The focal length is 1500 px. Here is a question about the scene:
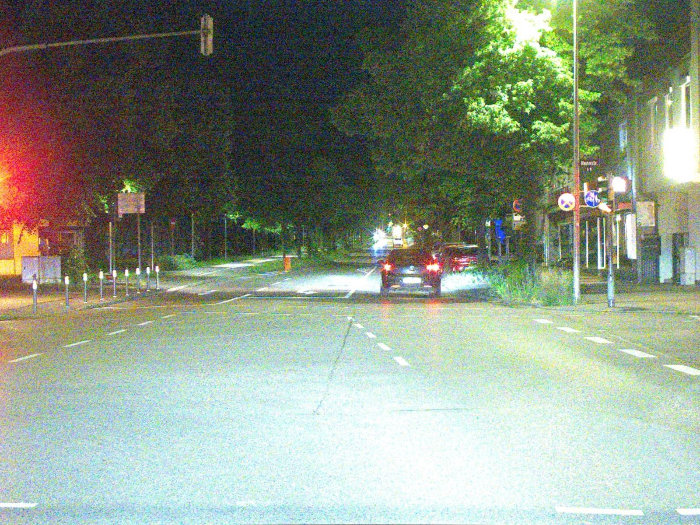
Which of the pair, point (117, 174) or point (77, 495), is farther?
point (117, 174)

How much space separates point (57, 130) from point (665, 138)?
2289 centimetres

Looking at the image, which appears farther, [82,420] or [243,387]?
[243,387]

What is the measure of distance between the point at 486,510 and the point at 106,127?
171ft

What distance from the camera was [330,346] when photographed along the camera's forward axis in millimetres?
22612

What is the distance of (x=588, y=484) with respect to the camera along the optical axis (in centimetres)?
965

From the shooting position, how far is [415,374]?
17.6 metres

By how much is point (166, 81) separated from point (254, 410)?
5351 centimetres

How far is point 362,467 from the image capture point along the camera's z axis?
10.1 m

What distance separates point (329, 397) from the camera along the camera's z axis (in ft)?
48.5

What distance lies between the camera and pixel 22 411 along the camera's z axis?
13.4 meters

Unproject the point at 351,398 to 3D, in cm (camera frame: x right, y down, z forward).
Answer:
(1, 132, 1464)

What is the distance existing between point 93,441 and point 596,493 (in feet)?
13.5

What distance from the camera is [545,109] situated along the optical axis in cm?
3964

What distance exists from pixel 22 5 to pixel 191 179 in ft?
38.4

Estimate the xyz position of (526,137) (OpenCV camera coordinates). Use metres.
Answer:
(4.69, -3.30, 39.77)

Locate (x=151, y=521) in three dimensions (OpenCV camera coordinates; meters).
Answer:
(-1.09, 1.40, 8.19)

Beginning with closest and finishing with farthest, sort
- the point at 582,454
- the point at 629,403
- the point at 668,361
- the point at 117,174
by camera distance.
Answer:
the point at 582,454 → the point at 629,403 → the point at 668,361 → the point at 117,174

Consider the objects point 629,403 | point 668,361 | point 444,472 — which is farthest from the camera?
point 668,361

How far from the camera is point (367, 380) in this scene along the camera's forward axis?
16.7m

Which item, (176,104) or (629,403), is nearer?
(629,403)

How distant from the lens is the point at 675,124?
1880 inches

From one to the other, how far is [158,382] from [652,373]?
19.3ft
